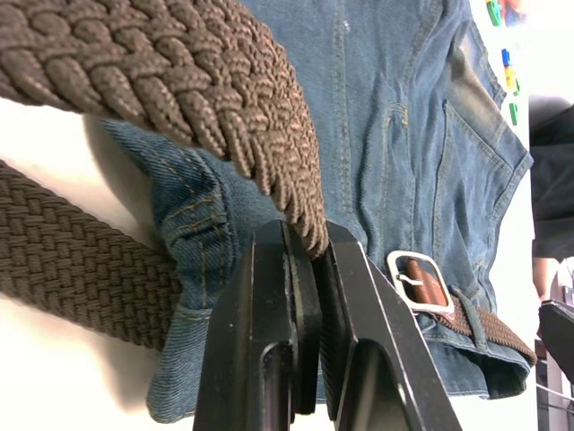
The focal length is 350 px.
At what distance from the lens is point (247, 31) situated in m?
0.065

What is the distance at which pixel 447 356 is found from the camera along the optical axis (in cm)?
23.0

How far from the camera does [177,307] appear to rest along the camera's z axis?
0.343 ft

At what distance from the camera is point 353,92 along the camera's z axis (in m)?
0.210

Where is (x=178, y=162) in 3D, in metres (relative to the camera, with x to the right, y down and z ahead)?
(-0.032, -0.016, 0.106)

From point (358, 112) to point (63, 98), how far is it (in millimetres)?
183

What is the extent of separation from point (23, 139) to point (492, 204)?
0.457 m

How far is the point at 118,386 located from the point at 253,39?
4.45 inches

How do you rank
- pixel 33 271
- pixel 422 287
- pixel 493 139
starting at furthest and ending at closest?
pixel 493 139, pixel 422 287, pixel 33 271

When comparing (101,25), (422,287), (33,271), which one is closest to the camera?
(101,25)

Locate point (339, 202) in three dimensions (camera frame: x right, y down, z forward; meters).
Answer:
(0.030, -0.007, 0.191)

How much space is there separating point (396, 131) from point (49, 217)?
20.7 cm

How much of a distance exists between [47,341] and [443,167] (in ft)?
0.987

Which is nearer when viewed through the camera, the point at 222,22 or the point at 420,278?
the point at 222,22

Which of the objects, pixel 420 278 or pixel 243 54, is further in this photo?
pixel 420 278

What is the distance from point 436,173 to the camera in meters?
0.291

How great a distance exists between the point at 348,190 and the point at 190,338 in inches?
4.90

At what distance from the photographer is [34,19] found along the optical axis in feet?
0.163

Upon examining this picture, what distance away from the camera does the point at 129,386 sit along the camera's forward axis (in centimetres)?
11.6

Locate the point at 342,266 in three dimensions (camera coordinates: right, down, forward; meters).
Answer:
(0.011, 0.010, 0.068)

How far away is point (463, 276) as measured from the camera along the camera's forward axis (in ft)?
0.965

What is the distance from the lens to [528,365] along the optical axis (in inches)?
10.35

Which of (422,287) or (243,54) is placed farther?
(422,287)
